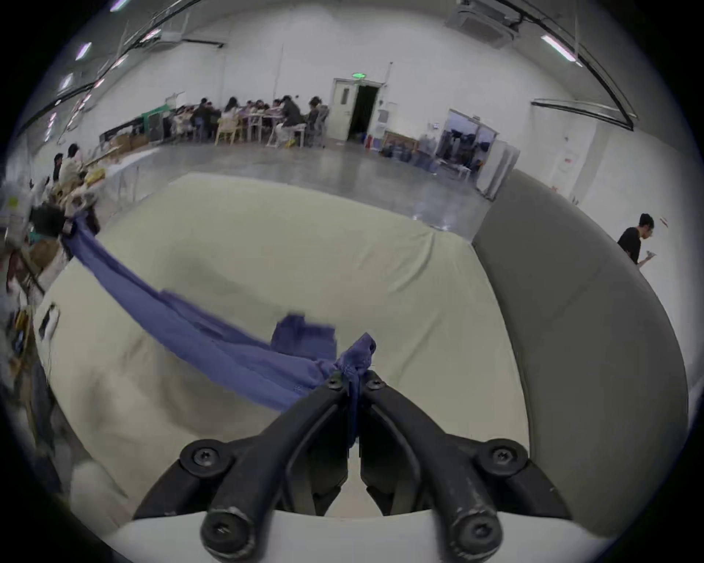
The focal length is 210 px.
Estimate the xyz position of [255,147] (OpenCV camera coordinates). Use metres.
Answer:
(-2.109, -2.932, 3.641)

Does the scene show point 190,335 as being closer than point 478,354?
Yes

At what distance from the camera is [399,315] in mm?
587

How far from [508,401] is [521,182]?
0.89 m

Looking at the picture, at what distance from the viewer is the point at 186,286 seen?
48.4cm

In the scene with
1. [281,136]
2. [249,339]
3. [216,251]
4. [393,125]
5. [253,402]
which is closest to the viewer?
[253,402]

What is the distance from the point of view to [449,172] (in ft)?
18.43

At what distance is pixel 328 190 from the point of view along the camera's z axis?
246.4 centimetres

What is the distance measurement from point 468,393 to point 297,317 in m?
0.49

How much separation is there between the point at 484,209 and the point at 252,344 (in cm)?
522.7

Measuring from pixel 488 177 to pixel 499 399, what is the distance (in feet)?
21.22

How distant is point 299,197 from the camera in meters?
1.00

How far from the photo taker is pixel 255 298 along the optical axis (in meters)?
0.52

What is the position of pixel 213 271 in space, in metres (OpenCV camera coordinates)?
(-0.426, -0.033, 0.549)

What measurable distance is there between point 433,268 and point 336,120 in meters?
6.66

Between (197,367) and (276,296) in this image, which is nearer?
(197,367)

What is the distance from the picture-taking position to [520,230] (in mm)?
662

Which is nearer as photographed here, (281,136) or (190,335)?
(190,335)

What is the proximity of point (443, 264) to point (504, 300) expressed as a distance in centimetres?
30.5

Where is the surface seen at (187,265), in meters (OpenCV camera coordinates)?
(-0.529, -0.052, 0.536)

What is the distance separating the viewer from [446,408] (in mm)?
408

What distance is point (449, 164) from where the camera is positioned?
5.39 metres

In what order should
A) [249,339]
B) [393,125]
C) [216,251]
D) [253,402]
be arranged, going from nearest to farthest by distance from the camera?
[253,402] < [249,339] < [216,251] < [393,125]
